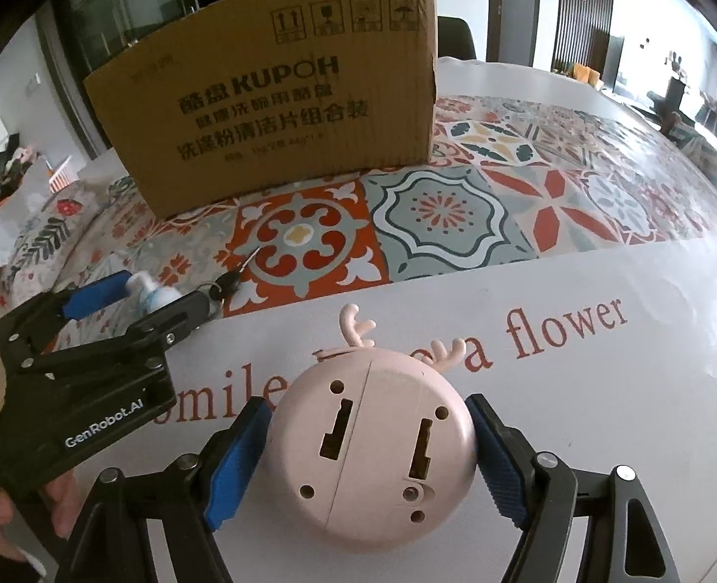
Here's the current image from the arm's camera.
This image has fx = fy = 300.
(1) I'd like the distance from the camera to the figurine at pixel 153,296.
Solution: 135mm
(2) What's the length of the vector from the spot at pixel 551,360 to the figurine at pixel 153,296?
Solution: 205mm
(3) distance camera the spot at pixel 272,96
Solution: 155mm
(4) Quick one: depth of the spot at pixel 315,519?
Solution: 69mm
(5) Where along the depth axis is the patterned tablecloth at pixel 434,213, counting from the camera?
Solution: 184mm
